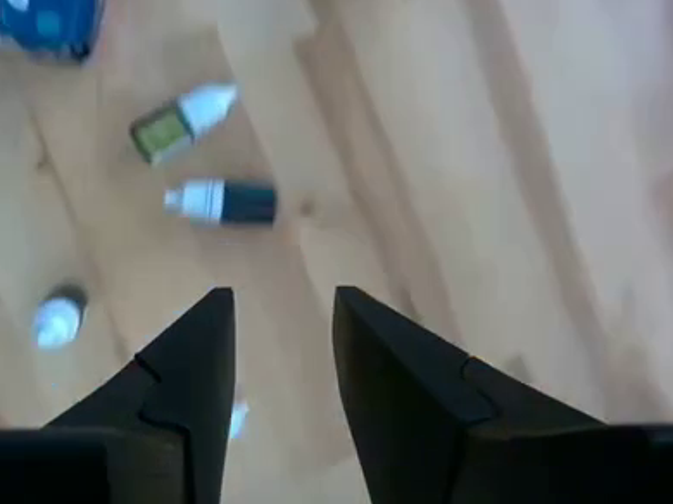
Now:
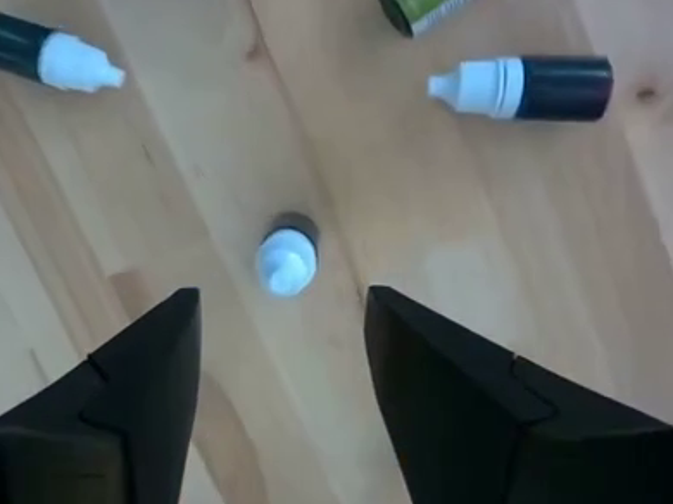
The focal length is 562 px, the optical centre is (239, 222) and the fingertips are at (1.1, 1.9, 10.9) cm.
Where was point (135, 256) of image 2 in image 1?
out of view
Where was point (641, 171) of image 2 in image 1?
[306, 259]
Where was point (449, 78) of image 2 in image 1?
[177, 193]
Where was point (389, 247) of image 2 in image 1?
[139, 311]
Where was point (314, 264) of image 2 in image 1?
[77, 324]
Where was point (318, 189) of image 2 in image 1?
[88, 267]
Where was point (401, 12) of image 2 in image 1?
[143, 148]
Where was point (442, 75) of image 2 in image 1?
[173, 190]
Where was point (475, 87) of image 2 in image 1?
[193, 200]
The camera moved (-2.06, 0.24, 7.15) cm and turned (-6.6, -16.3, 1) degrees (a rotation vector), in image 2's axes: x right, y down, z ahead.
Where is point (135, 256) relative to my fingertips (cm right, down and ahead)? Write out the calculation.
In image 1: out of view, so can't triangulate
Depth ≈ 20.7 cm
Right of the camera = (x − centre x) × depth ÷ focal length = (135 − 239) × 20.7 ÷ 562 = -3.8 cm
Down from the camera = (y − centre y) × depth ÷ focal length = (256 − 222) × 20.7 ÷ 562 = 1.3 cm
From the fingertips = (right, down, depth) − fingertips = (-3.8, 1.3, 20.7) − (1.1, 1.9, 10.9) = (-4.9, -0.6, 9.8) cm
If I closed now, would that point be between the fingertips? no
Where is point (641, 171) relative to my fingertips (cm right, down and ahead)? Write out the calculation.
In image 1: (306, 259)
Lens distortion: small
With the camera's turn undone = (306, 259) rotated by (6.6, 16.3, -1) degrees = (479, 191)
Parallax in x = 479 − 641 = -162 px
Pixels from centre = 479 − 239 = 240 px
Depth = (focal length × move right − pixels from centre × move ahead) ÷ parallax = (562 × (-2.06) − 240 × 7.15) ÷ (-162) = (-1157.72 − 1716) ÷ (-162) = -2873.72 ÷ (-162) = 17.7 cm
Right of the camera ≈ 12.8 cm
Down from the camera ≈ -1.6 cm
From the fingertips = (right, down, depth) − fingertips = (12.8, -1.6, 17.7) − (1.1, 1.9, 10.9) = (11.7, -3.5, 6.8) cm
If I closed now, would that point be between the fingertips? no
